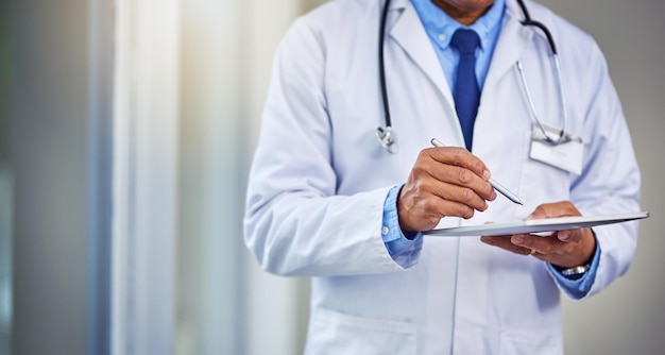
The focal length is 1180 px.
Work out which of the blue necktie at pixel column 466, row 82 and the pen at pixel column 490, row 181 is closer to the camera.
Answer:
The pen
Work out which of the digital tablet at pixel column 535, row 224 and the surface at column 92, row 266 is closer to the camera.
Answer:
The digital tablet at pixel column 535, row 224
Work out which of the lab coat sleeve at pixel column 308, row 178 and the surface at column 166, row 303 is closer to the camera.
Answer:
The lab coat sleeve at pixel column 308, row 178
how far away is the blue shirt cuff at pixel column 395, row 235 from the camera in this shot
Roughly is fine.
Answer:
142 centimeters
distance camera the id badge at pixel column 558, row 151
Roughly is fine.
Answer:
160 centimeters
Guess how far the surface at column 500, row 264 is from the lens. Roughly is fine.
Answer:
156 centimeters
